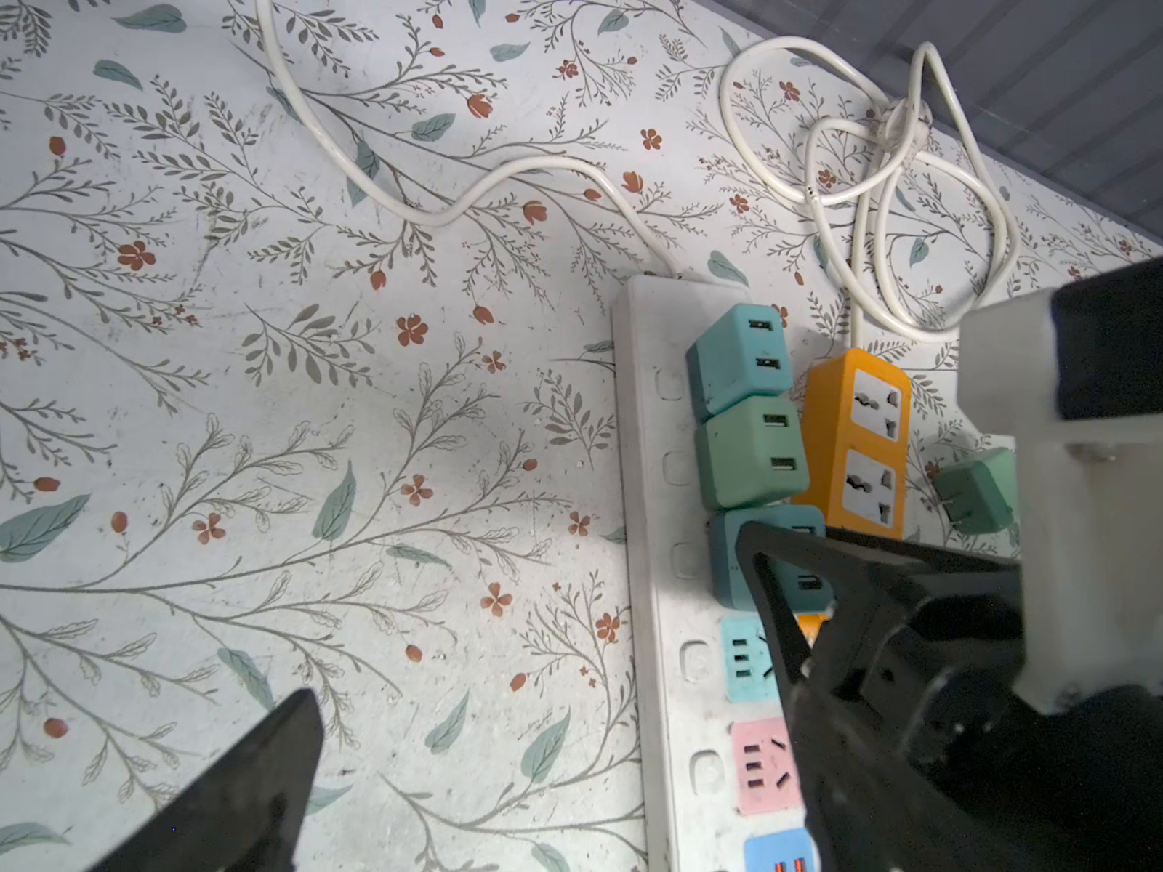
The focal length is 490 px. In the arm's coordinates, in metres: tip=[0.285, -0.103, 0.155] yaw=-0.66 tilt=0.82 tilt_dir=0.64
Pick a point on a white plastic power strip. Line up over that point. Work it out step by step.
White plastic power strip: pixel (664, 310)
Where the gripper would land: (468, 649)
Gap right in the picture: about 0.094 m
Gap up in the picture: about 0.160 m
Picture right, in the arm's axes = (cos(yaw), sin(yaw)) = (cos(-0.66), sin(-0.66)) = (0.790, -0.613)
Picture up, in the arm's axes = (-sin(yaw), cos(yaw)) = (0.613, 0.790)
Move = gap right * picture right + gap up * picture up = 0.094 * (0.790, -0.613) + 0.160 * (0.613, 0.790) = (0.172, 0.069) m
New position = tip + move = (0.285, -0.103) + (0.172, 0.069) = (0.457, -0.034) m
Distance to move = sqrt(0.172^2 + 0.069^2) = 0.185 m
Lined up to begin with (within 0.02 m)? 0.185 >= 0.02, so no
